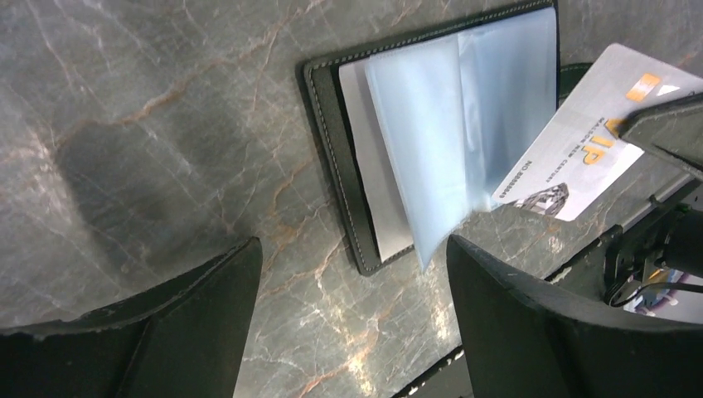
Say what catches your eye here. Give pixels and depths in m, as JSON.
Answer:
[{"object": "whitish credit card", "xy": [572, 157], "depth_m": 0.172}]

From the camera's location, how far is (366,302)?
0.630 ft

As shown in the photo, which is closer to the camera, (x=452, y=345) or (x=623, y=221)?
(x=452, y=345)

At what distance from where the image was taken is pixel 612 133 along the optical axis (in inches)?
6.36

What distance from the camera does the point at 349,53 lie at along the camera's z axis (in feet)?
0.490

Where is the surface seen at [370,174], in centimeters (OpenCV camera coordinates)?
(0.6, -1.2, 16.2)

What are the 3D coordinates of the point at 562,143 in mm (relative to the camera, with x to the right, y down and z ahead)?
(97, -27, 167)

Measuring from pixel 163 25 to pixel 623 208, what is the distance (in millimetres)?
367

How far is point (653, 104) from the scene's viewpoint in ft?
0.500

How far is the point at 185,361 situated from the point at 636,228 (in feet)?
1.277

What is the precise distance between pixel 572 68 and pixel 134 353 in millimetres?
260

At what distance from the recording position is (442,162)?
0.175 meters

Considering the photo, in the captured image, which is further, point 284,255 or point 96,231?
point 284,255

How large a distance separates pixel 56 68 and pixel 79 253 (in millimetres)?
60

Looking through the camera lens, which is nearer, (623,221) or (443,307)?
(443,307)

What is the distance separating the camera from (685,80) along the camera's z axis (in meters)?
0.145

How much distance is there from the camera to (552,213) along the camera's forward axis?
195 mm

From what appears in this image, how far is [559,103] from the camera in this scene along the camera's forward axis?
222 millimetres
